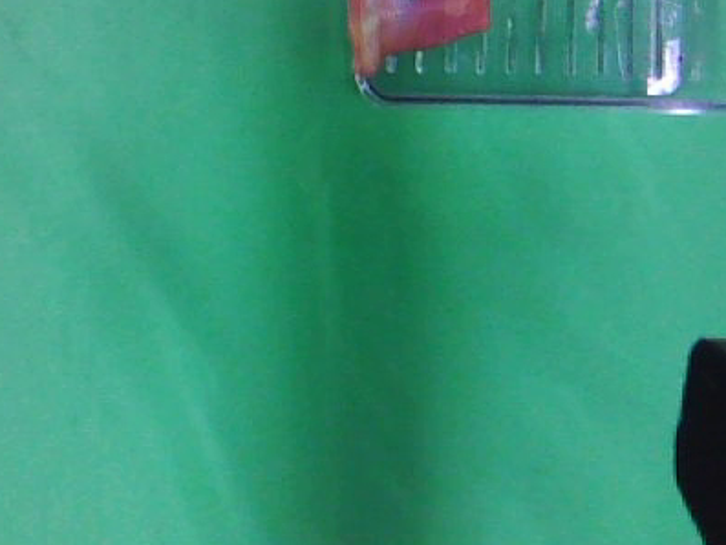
### How far to go forward till I'm level with the tray located at x=615, y=10? Round it.
roughly 23 centimeters

### To center the tray located at x=615, y=10 on the gripper's axis, what sideways and vertical motion is required? Round it.
right by 11 centimeters, up by 1 centimeter

